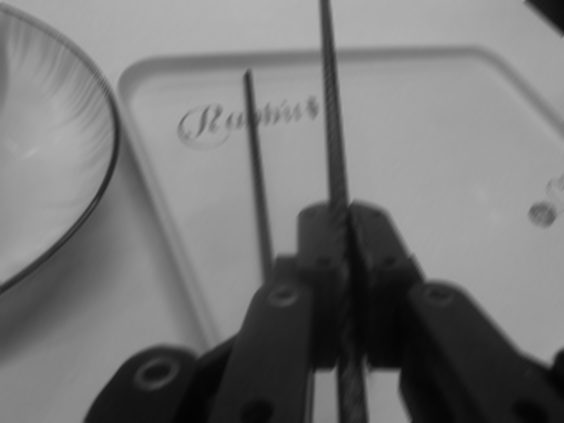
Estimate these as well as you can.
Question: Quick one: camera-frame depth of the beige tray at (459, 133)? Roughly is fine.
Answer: 30 centimetres

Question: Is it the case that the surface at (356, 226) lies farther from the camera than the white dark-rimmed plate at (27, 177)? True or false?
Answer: false

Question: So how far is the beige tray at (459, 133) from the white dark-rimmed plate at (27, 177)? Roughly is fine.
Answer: 29 centimetres

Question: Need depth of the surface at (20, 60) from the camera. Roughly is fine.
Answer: 20 centimetres

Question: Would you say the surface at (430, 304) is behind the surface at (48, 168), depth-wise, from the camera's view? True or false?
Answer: false

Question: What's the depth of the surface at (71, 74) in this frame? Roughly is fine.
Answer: 19 centimetres

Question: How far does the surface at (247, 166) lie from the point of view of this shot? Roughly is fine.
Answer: 22 centimetres

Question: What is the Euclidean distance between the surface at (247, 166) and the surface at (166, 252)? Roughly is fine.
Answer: 7 centimetres

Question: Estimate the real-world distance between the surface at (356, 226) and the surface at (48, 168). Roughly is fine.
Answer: 16 centimetres

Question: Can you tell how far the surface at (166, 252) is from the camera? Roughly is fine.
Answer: 18 centimetres

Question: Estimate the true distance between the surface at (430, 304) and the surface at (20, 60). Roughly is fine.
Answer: 22 centimetres

